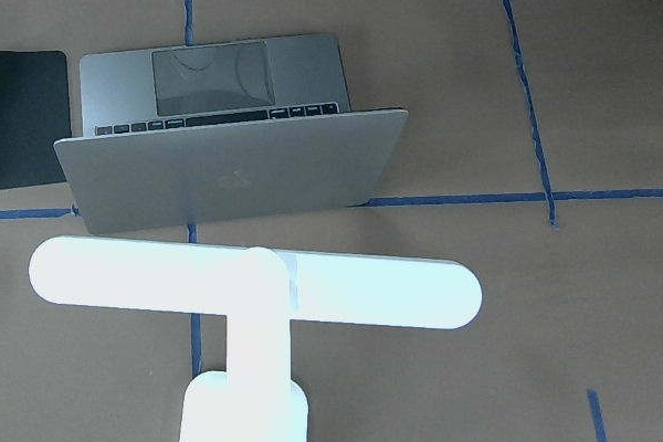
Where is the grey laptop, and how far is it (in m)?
(175, 137), 0.648 m
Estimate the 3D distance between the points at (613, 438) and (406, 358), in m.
0.215
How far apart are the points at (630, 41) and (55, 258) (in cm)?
79.1
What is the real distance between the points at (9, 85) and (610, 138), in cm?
70.1
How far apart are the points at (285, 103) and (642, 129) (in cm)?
42.1
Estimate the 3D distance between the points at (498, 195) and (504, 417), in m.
0.233
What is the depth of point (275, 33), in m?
0.928
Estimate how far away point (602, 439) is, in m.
0.754
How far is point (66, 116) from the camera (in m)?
0.874
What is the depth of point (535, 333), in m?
0.798
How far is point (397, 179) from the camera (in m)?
0.856
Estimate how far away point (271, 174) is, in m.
0.728
